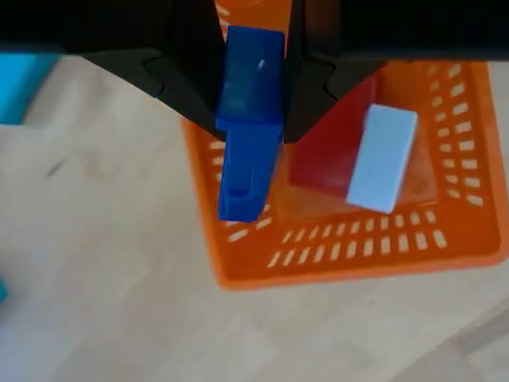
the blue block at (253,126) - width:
1.6 cm
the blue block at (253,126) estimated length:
5.1 cm
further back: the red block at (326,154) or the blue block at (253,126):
the red block
